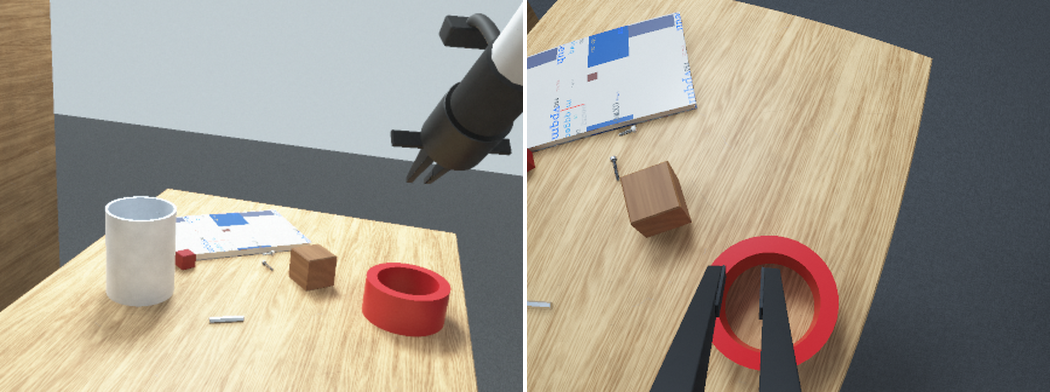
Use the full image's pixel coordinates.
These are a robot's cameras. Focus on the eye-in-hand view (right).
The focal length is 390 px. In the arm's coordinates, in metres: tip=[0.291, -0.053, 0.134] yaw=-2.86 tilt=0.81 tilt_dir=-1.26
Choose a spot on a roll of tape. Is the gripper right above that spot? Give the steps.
Roll of tape: pixel (792, 260)
Going straight down, the gripper lands at: (760, 304)
Error right in the picture ≈ 0.025 m
Error up in the picture ≈ 0.031 m
Picture right, in the arm's axes = (cos(yaw), sin(yaw)) = (cos(-2.86), sin(-2.86)) = (-0.961, -0.278)
Picture up, in the arm's axes = (-sin(yaw), cos(yaw)) = (0.278, -0.961)
Move = error right × picture right + error up × picture up = 0.025 × (-0.961, -0.278) + 0.031 × (0.278, -0.961) = (-0.015, -0.037) m
Goal = tip + move = (0.291, -0.053) + (-0.015, -0.037) = (0.276, -0.090) m
Length of the move = √((-0.015)² + (-0.037)²) = 0.040 m
Lined up (within 0.02 m)? 0.040 ≥ 0.02, so no
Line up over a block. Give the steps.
Block: pixel (654, 200)
Going straight down, the gripper lands at: (760, 304)
Error right in the picture ≈ -0.088 m
Error up in the picture ≈ 0.076 m
Picture right, in the arm's axes = (cos(yaw), sin(yaw)) = (cos(-2.86), sin(-2.86)) = (-0.961, -0.278)
Picture up, in the arm's axes = (-sin(yaw), cos(yaw)) = (0.278, -0.961)
Move = error right × picture right + error up × picture up = -0.088 × (-0.961, -0.278) + 0.076 × (0.278, -0.961) = (0.106, -0.049) m
Goal = tip + move = (0.291, -0.053) + (0.106, -0.049) = (0.397, -0.102) m
Length of the move = √(0.106² + (-0.049)²) = 0.117 m
Lined up already (within 0.02 m)? 0.117 ≥ 0.02, so no
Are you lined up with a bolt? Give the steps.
Bolt: pixel (615, 167)
Going straight down, the gripper lands at: (760, 304)
Error right in the picture ≈ -0.150 m
Error up in the picture ≈ 0.121 m
Picture right, in the arm's axes = (cos(yaw), sin(yaw)) = (cos(-2.86), sin(-2.86)) = (-0.961, -0.278)
Picture up, in the arm's axes = (-sin(yaw), cos(yaw)) = (0.278, -0.961)
Move = error right × picture right + error up × picture up = -0.150 × (-0.961, -0.278) + 0.121 × (0.278, -0.961) = (0.178, -0.075) m
Goal = tip + move = (0.291, -0.053) + (0.178, -0.075) = (0.469, -0.128) m
Length of the move = √(0.178² + (-0.075)²) = 0.193 m
Lined up (within 0.02 m)? 0.193 ≥ 0.02, so no
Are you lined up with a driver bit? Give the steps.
Driver bit: pixel (535, 305)
Going straight down, the gripper lands at: (760, 304)
Error right in the picture ≈ -0.213 m
Error up in the picture ≈ -0.026 m
Picture right, in the arm's axes = (cos(yaw), sin(yaw)) = (cos(-2.86), sin(-2.86)) = (-0.961, -0.278)
Picture up, in the arm's axes = (-sin(yaw), cos(yaw)) = (0.278, -0.961)
Move = error right × picture right + error up × picture up = -0.213 × (-0.961, -0.278) + (-0.026) × (0.278, -0.961) = (0.197, 0.084) m
Goal = tip + move = (0.291, -0.053) + (0.197, 0.084) = (0.488, 0.031) m
Length of the move = √(0.197² + 0.084²) = 0.214 m
Lined up (within 0.02 m)? 0.214 ≥ 0.02, so no
